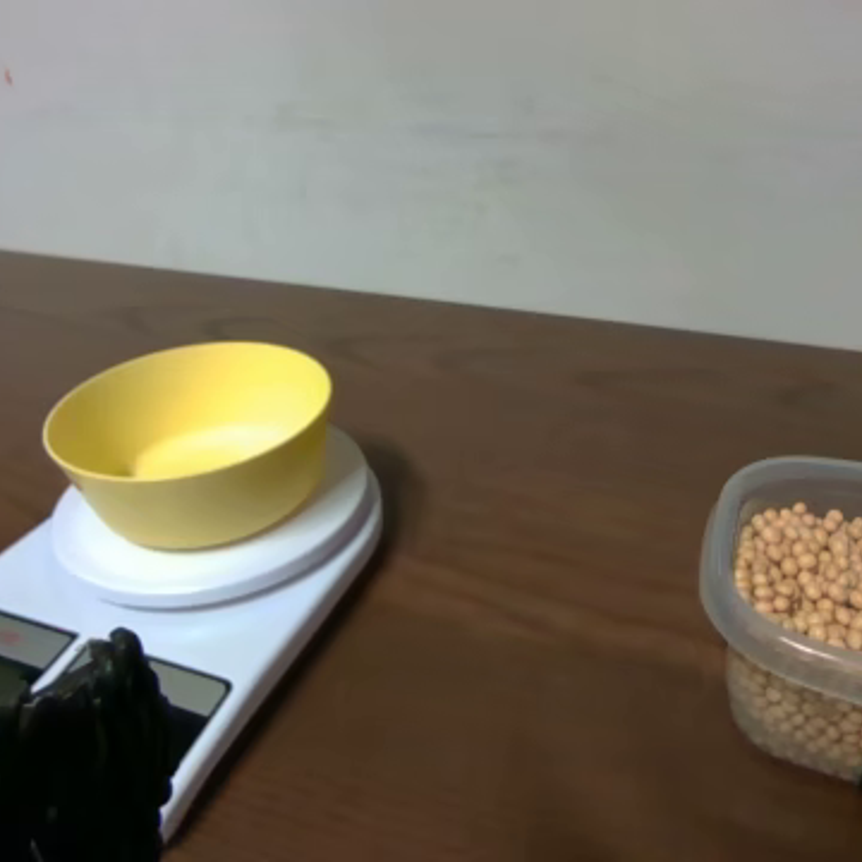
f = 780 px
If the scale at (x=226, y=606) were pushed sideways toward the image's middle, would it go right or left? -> Right.
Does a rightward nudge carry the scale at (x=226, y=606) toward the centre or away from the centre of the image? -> Toward the centre.
